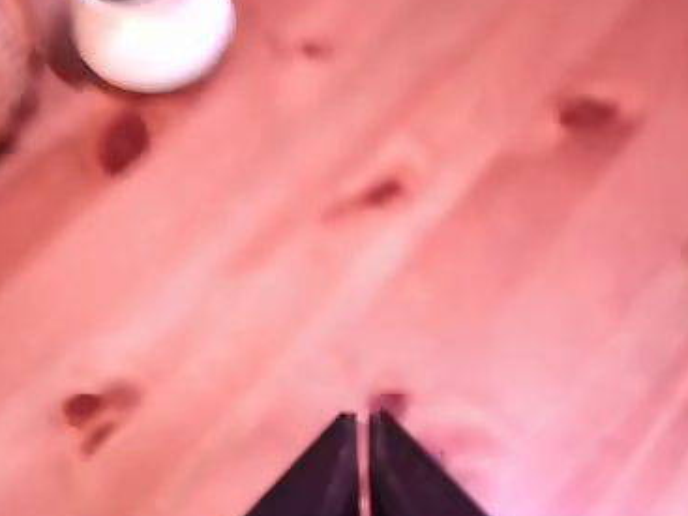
camera to pixel <90, 29> distance pls Answer: About 396 mm.
What's the spatial distance between pixel <257, 87> and pixel <411, 235>? Answer: I'd say 113 mm.
How far does pixel <411, 235> lie from the point of view of this shot? Answer: Approximately 375 mm.
